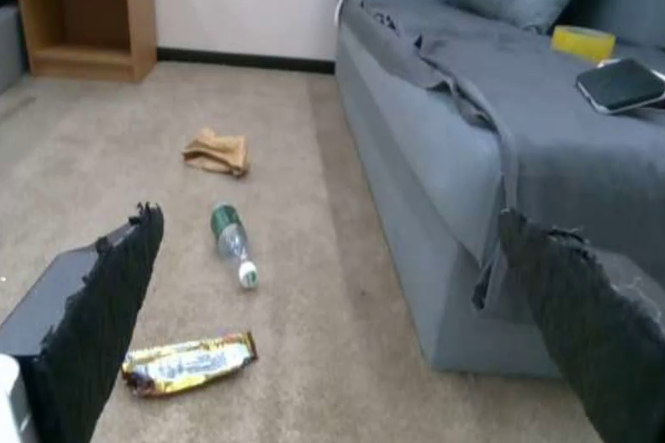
**Is the breadth of the green bottle at (232, 243) smaller than 34 millimeters? Return a boolean.**
false

**What's the distance from my viewpoint to the dark-and-yellow wrapper at (187, 361)? Use mm. Roughly is fine. Leave out the unit.**
596

